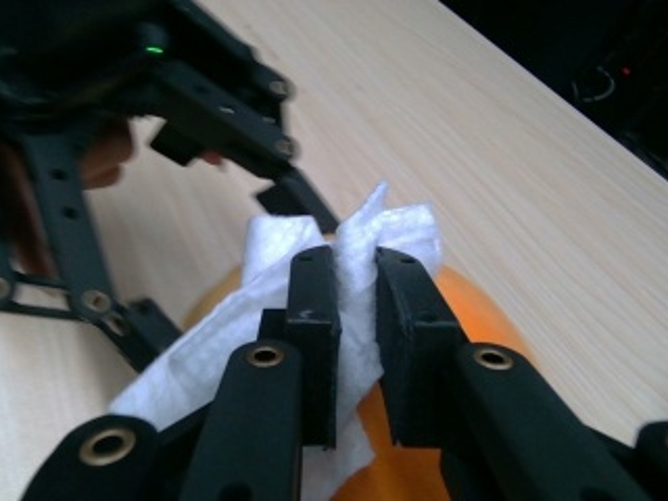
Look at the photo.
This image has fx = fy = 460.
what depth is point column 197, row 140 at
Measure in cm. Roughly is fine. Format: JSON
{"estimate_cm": 15}
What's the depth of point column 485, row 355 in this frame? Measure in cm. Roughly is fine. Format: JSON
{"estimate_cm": 7}
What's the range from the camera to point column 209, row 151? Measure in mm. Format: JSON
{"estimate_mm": 169}
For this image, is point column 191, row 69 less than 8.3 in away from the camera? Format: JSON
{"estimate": true}
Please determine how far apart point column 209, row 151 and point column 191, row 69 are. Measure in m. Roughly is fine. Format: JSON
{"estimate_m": 0.04}
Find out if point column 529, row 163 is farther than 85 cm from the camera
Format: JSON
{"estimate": false}
